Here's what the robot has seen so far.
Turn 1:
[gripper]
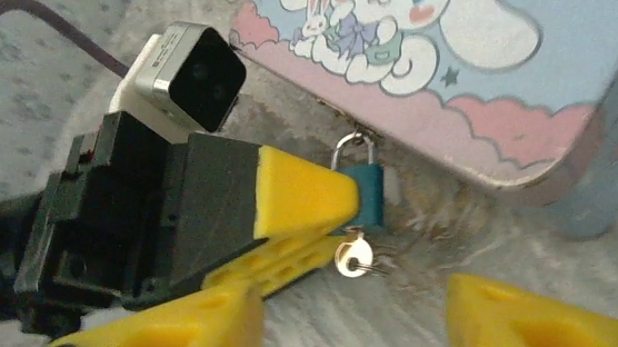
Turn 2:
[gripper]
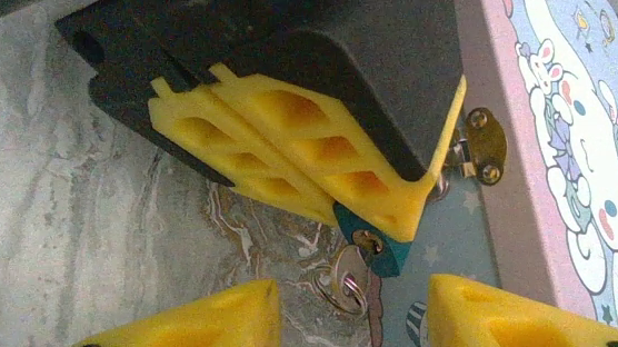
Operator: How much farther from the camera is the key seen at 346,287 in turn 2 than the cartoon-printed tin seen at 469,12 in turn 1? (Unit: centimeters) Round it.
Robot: 3 centimeters
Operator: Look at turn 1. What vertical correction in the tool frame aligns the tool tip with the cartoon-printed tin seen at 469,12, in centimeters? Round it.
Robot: 5 centimeters up
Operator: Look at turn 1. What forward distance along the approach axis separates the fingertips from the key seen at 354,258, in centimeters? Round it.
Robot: Approx. 6 centimeters
